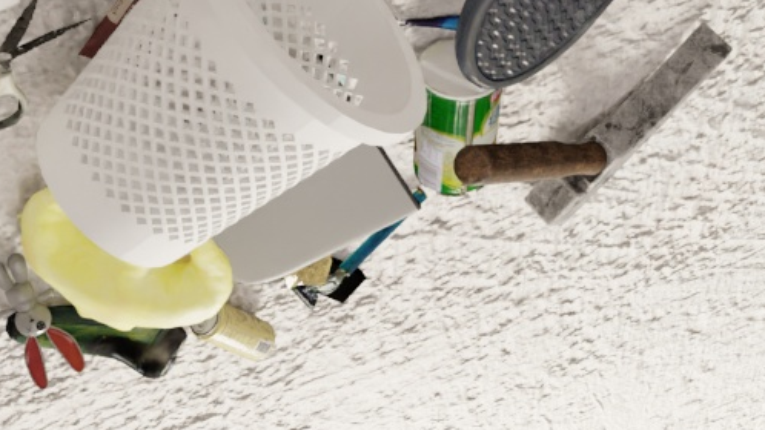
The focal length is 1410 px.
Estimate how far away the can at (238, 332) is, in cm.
123.9
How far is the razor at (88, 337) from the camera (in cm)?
115.8
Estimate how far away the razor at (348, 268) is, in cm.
122.6
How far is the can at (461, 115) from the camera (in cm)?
112.5
